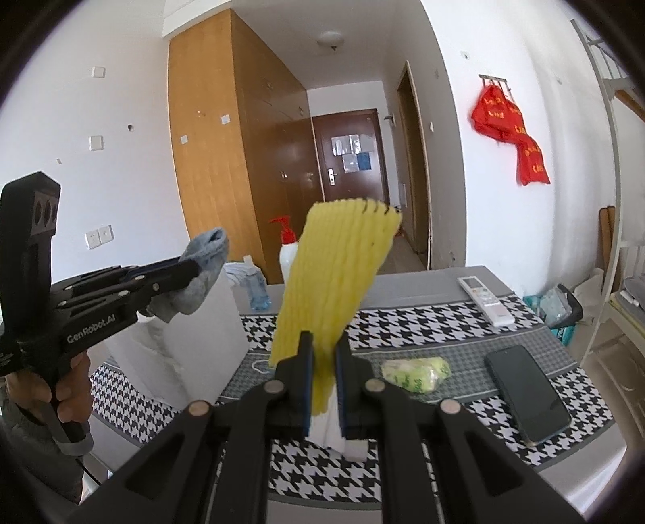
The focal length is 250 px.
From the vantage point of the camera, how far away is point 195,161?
4.539 feet

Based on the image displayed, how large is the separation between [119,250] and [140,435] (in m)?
1.207

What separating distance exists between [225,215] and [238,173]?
29.3 cm

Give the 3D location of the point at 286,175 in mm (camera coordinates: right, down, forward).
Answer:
(-334, -907, 2131)

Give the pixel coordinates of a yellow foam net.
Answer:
[339,282]

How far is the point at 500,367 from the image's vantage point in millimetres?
250

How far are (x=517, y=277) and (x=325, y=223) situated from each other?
1.682 metres

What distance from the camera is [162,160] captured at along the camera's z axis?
128.9 centimetres

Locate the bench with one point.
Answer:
(444, 323)

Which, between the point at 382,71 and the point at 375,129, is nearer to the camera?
the point at 382,71

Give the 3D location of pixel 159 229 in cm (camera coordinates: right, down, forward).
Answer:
(-105.0, -28.7, 132.0)

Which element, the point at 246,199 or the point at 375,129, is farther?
the point at 375,129

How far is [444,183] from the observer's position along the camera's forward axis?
146.6 centimetres

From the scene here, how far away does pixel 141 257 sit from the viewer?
1.165m

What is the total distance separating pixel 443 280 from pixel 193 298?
0.527 metres

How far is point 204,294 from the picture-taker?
17.1 centimetres

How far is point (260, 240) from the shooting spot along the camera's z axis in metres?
1.547

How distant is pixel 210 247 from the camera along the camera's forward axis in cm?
16.3

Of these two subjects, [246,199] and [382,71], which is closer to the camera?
[246,199]
